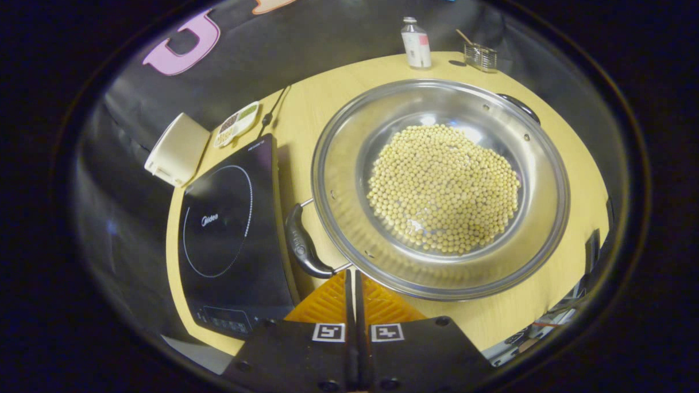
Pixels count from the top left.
**Question:** Please verify whether the lens is less than 40 cm from pixel (268, 236). (yes/no)
**Answer:** Yes

**Question:** i need the depth for the black induction cooktop at (230, 228)
Report lengths in cm. Leave out the unit.
**Answer:** 20.7

**Question:** distance camera pixel (413, 208)
Report lengths in cm. Leave out the unit.
**Answer:** 20.1

**Question:** Straight-line distance, the black induction cooktop at (230, 228) to pixel (340, 280)? Report lengths in cm. Leave out the unit.
**Answer:** 17.7

**Question:** closer one? pixel (465, 268) / pixel (195, 212)
**Answer:** pixel (465, 268)

**Question:** How far away does pixel (340, 280) sit from the point where this was shot? Report lengths in cm. Leave out the unit.
**Answer:** 12.2

**Question:** What depth does the camera see pixel (343, 140) at? Report lengths in cm. Leave out the unit.
**Answer:** 21.6

**Question:** Tell me the distance from the camera to pixel (472, 126). Report lengths in cm. Leave out the unit.
**Answer:** 20.2

